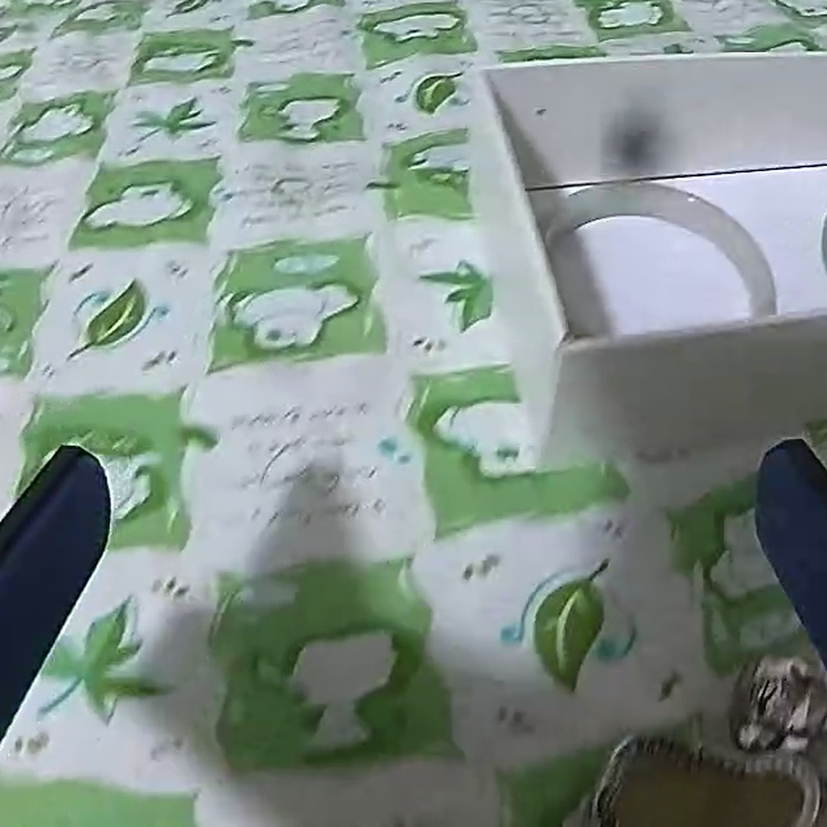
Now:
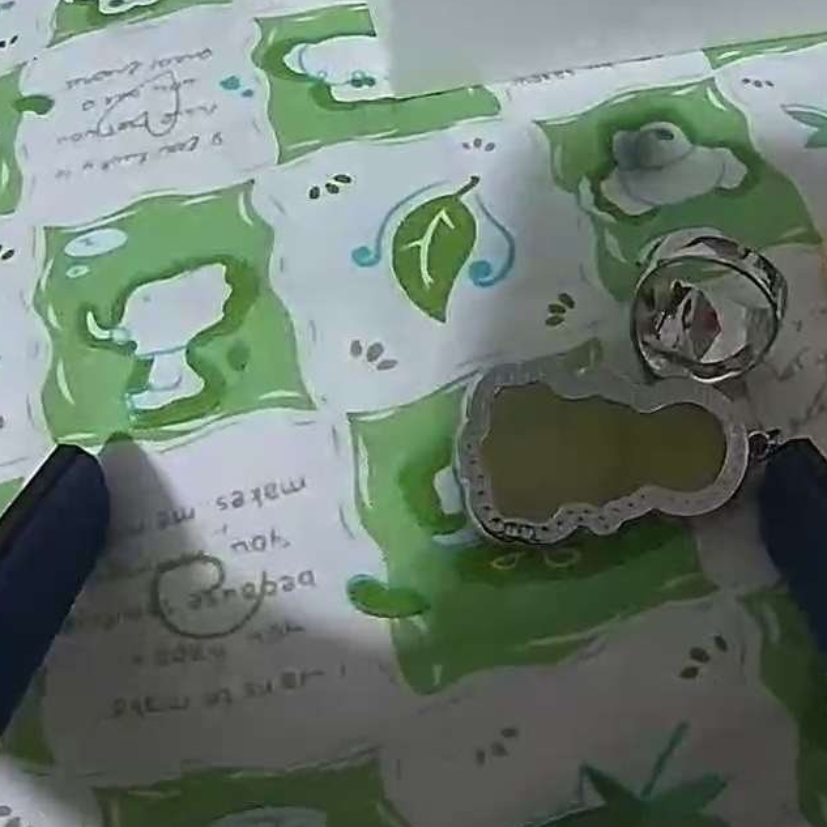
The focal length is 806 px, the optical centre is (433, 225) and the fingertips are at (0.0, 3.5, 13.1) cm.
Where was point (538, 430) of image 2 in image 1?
[648, 789]
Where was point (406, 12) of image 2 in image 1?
[562, 421]
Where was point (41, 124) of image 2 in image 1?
[207, 462]
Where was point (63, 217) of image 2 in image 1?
[234, 564]
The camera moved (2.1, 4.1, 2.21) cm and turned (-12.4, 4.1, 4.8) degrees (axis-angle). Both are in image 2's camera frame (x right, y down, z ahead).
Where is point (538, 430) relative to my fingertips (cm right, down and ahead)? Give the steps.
Match in image 1: (648, 789)
Lens distortion: too large to triangulate
Depth ≈ 11.4 cm
Right of the camera = (x - centre x) * depth / focal length = (538 - 433) * 11.4 / 806 = 1.5 cm
Down from the camera = (y - centre y) * depth / focal length = (430 - 225) * 11.4 / 806 = 2.9 cm
From the fingertips = (right, down, depth) - fingertips = (1.5, 2.9, 11.4) - (0.0, 3.5, 13.1) = (1.5, -0.6, -1.7) cm
Between the fingers? yes
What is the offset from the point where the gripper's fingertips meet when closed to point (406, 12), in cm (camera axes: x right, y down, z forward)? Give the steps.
Match in image 1: (562, 421)
Lens distortion: small
Without the rotation = (562, 421) rotated by (12.4, -4.1, -4.8) degrees = (509, 233)
Shift in y = 233 - 12 = 221 px
Pixels from centre = 233 - 225 = 8 px
Depth = (focal length * move down - pixels from centre * move ahead) / shift = (806 * 4.1 - 8 * 2.21) / 221 = (3304.6 - 17.68) / 221 = 3286.92 / 221 = 14.9 cm
Right of the camera = (x - centre x) * depth / focal length = (406 - 433) * 14.9 / 806 = -0.5 cm
Down from the camera = (y - centre y) * depth / focal length = (12 - 225) * 14.9 / 806 = -3.9 cm
From the fingertips = (right, down, depth) - fingertips = (-0.5, -3.9, 14.9) - (0.0, 3.5, 13.1) = (-0.5, -7.4, 1.8) cm
Between the fingers? no
